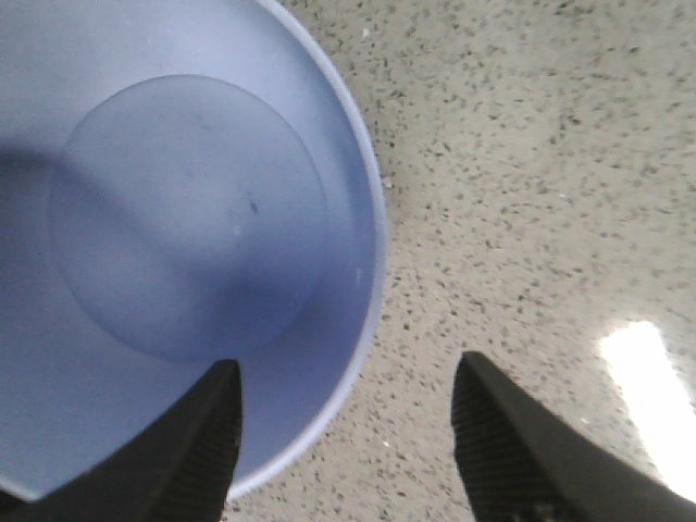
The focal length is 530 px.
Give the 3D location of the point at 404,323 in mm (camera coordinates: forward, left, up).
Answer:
(210, -20, -29)

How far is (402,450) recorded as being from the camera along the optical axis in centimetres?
21.5

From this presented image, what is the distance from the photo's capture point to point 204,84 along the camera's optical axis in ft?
0.633

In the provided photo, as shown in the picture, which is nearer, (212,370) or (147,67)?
(212,370)

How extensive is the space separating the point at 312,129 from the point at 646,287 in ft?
0.446

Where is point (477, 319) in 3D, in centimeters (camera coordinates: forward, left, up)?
(20.7, -4.9, -2.7)

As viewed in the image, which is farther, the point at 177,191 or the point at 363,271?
the point at 177,191

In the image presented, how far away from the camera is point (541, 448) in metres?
0.077

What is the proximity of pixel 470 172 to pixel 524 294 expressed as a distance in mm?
51

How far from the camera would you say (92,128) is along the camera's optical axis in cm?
19.7

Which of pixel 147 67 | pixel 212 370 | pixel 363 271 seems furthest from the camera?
pixel 147 67

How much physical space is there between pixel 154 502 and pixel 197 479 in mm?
19

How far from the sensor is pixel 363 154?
133mm

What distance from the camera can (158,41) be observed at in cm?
17.8

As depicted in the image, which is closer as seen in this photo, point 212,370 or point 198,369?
point 212,370

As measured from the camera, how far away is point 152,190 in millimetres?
204

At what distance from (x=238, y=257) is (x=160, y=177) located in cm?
4.2

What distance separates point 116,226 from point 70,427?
0.245 feet

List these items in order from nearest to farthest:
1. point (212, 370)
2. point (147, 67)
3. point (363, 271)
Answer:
1. point (212, 370)
2. point (363, 271)
3. point (147, 67)

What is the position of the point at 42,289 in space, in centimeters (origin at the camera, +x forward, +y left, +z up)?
(19.6, 11.3, -1.5)

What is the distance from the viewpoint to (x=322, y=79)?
148 mm

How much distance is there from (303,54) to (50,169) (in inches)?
4.36

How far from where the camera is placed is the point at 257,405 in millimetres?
173
